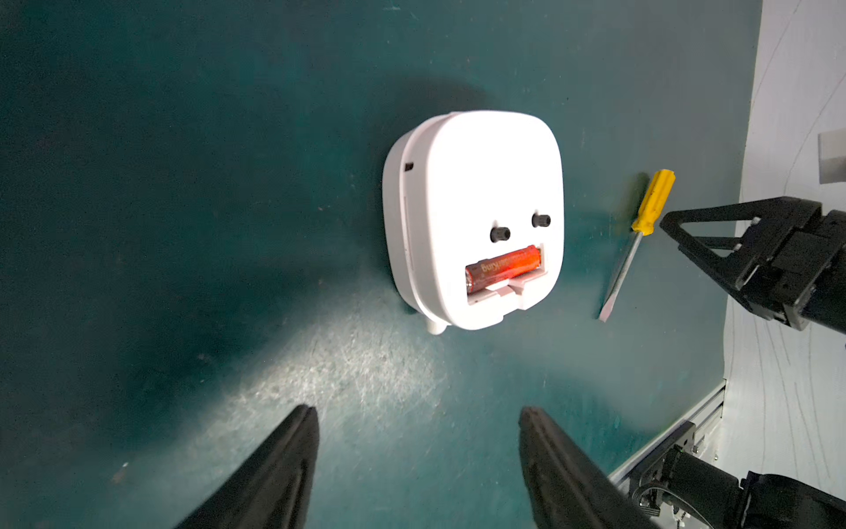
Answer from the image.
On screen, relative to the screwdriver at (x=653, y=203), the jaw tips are lower.
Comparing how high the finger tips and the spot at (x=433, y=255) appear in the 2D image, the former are lower.
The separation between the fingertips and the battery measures 7 cm.
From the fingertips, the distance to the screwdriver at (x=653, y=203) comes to 30 cm.
